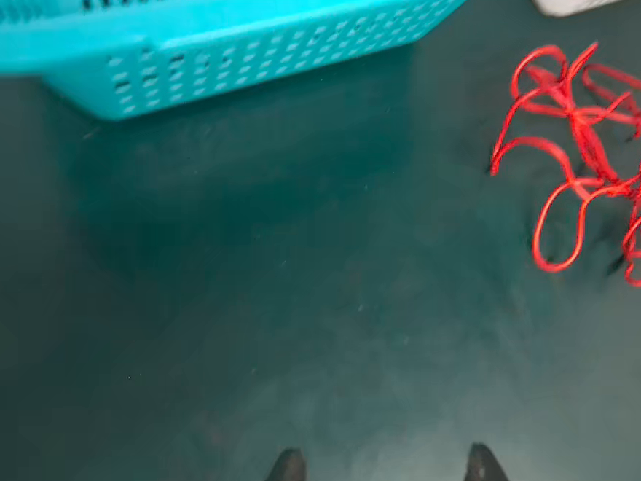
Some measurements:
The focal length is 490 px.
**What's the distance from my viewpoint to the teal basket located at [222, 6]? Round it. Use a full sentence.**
The range from the camera to the teal basket located at [222, 6] is 15 centimetres.

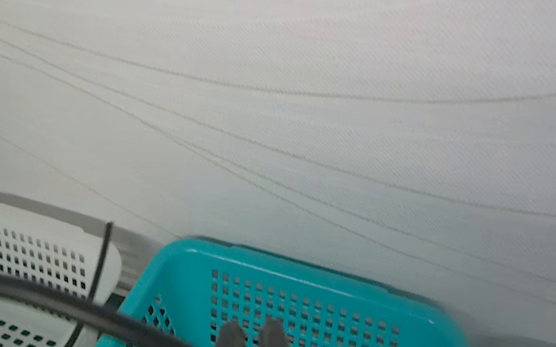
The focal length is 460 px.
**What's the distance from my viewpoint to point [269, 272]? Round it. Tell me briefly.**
The range from the camera to point [269, 272] is 42 centimetres.

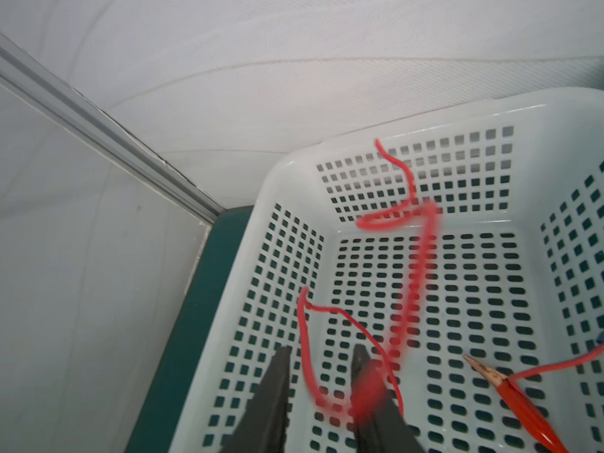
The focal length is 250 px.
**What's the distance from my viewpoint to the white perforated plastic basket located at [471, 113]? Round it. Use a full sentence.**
The range from the camera to the white perforated plastic basket located at [471, 113] is 18 centimetres.

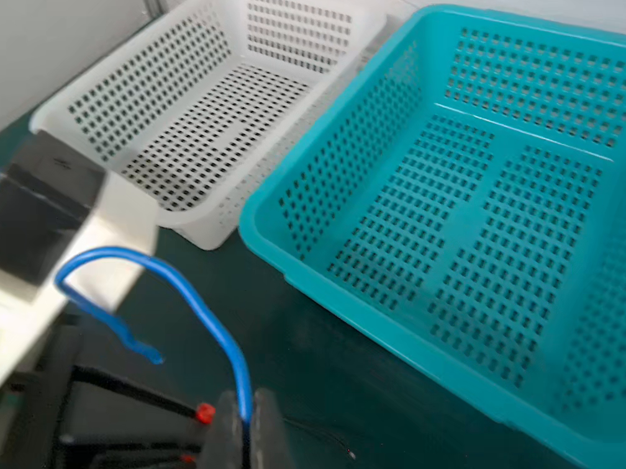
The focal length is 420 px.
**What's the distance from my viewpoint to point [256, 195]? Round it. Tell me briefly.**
The range from the camera to point [256, 195] is 33 centimetres.

